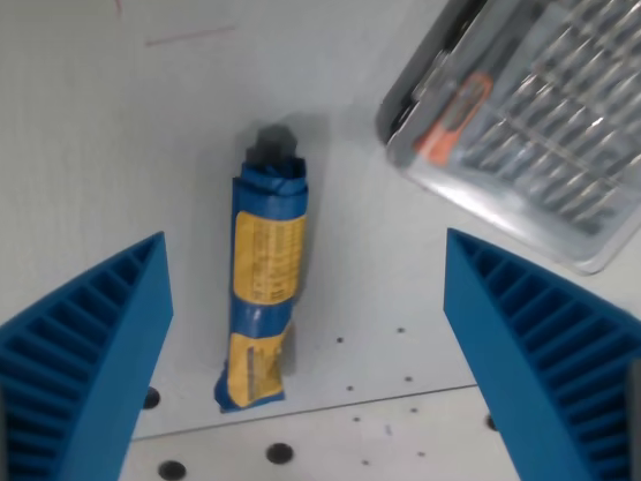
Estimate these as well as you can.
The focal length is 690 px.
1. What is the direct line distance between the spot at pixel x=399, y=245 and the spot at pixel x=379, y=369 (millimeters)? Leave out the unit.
86
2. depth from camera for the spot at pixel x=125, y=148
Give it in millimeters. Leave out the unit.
351
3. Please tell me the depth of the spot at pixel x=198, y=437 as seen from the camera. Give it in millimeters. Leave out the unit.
441
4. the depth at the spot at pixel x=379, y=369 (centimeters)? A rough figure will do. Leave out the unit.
42
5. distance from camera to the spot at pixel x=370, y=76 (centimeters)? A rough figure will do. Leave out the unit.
34
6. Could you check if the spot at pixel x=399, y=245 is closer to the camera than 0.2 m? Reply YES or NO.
NO
